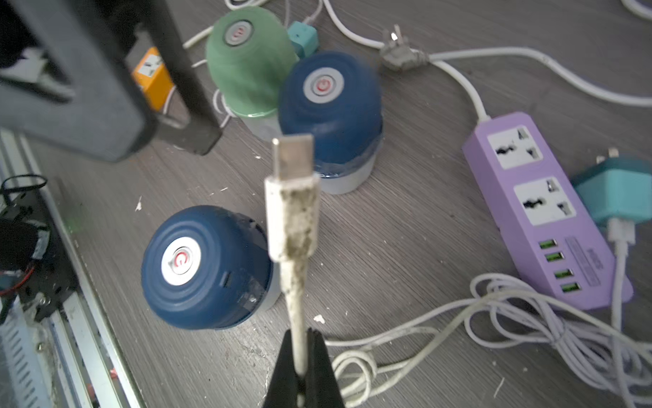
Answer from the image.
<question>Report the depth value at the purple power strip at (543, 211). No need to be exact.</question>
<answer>~207 millimetres</answer>
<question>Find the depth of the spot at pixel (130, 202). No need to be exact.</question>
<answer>~319 millimetres</answer>
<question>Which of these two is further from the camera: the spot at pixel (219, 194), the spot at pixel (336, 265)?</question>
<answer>the spot at pixel (219, 194)</answer>
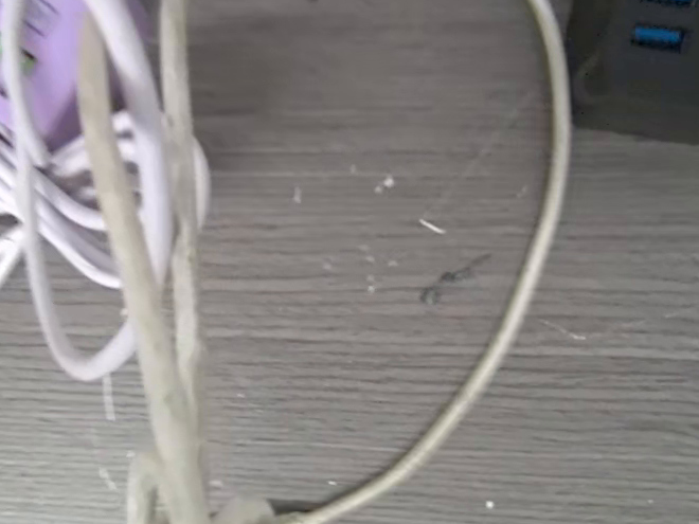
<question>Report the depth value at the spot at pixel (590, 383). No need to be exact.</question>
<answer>~220 millimetres</answer>
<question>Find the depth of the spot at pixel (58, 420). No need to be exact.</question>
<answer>~212 millimetres</answer>
